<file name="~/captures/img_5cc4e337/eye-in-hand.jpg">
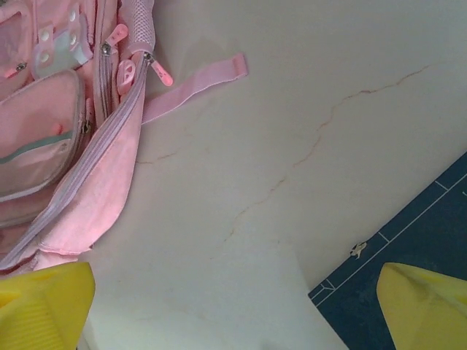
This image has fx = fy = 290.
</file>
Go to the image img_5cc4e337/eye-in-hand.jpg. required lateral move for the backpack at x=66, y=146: left
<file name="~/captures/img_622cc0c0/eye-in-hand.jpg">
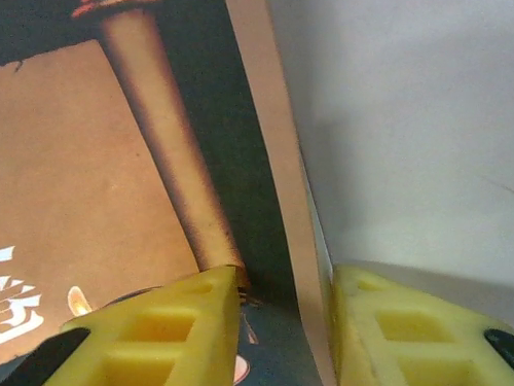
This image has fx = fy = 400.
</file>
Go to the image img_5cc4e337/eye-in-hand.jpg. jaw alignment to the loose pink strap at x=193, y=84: 4.5 cm left and 2.2 cm up
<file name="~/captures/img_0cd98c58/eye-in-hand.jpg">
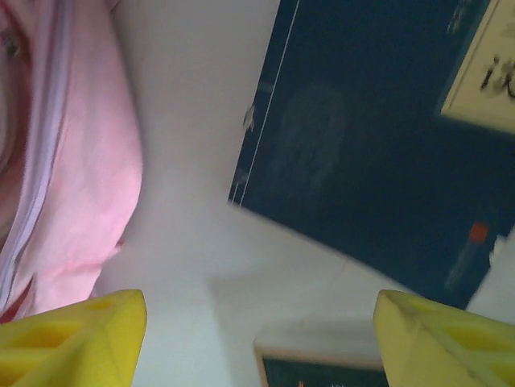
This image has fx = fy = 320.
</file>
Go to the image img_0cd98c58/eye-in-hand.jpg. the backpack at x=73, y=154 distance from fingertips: 13.1 cm
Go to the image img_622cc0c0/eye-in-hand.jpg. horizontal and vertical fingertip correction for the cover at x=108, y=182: 3.7 cm left and 2.8 cm up
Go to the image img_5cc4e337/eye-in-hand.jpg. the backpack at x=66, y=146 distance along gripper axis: 21.5 cm
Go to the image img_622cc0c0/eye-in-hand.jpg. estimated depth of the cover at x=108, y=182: 8.3 cm
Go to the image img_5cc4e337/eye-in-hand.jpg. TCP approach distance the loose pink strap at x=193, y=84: 24.9 cm
